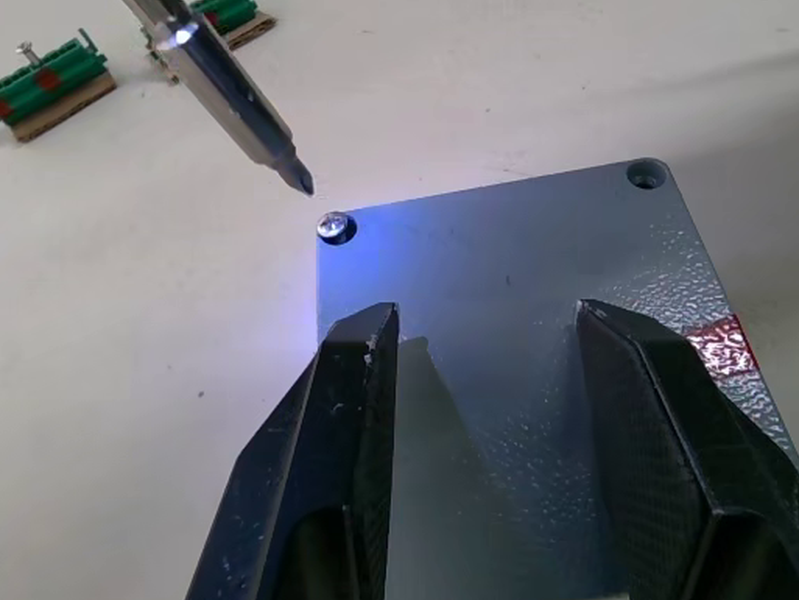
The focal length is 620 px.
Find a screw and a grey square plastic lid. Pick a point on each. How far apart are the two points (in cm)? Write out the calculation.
Screw: pixel (337, 228), depth ~ 12.2 cm
Grey square plastic lid: pixel (499, 527), depth ~ 8.9 cm
Difference in the image plane ~ 5.4 cm
Depth difference = 12.2 - 8.9 = 3.3 cm
Straight-line distance = sqrt(difference in the image plane**2 + depth difference**2) = sqrt(5.4**2 + 3.3**2) = 6.3 cm
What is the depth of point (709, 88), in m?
0.20
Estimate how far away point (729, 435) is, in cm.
6.3
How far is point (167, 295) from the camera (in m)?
0.19
